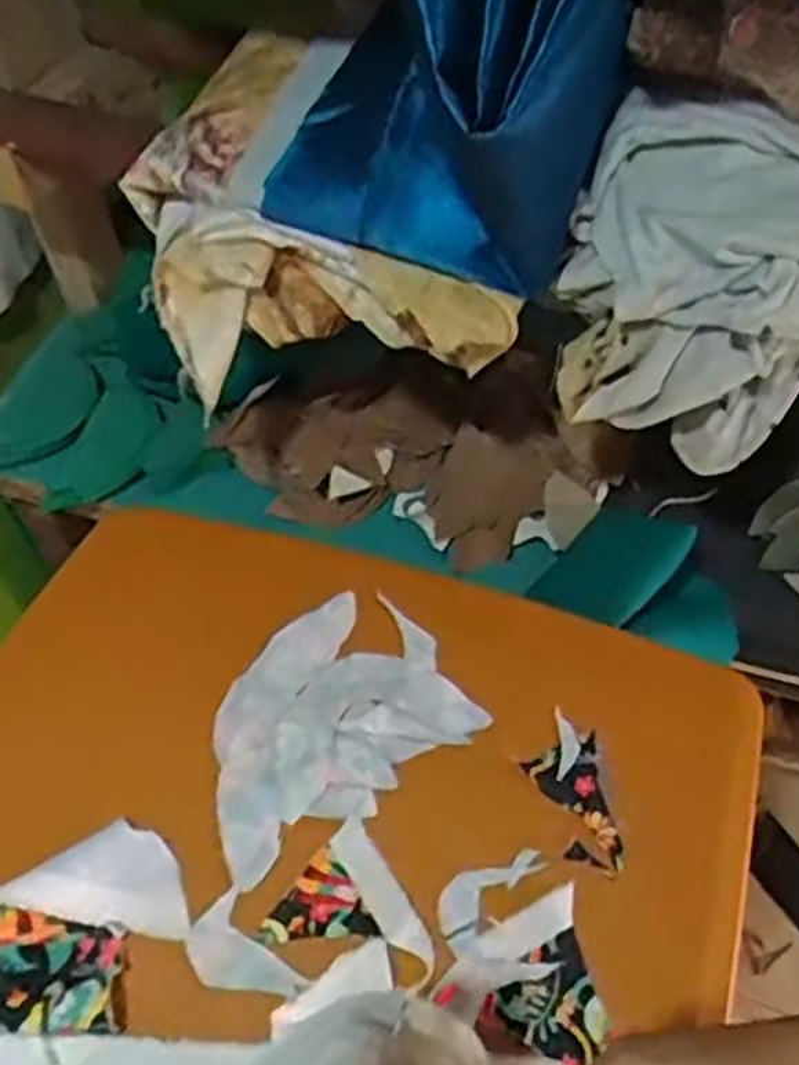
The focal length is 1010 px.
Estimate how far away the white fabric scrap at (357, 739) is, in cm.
61.3
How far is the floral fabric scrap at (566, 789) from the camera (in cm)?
59.3
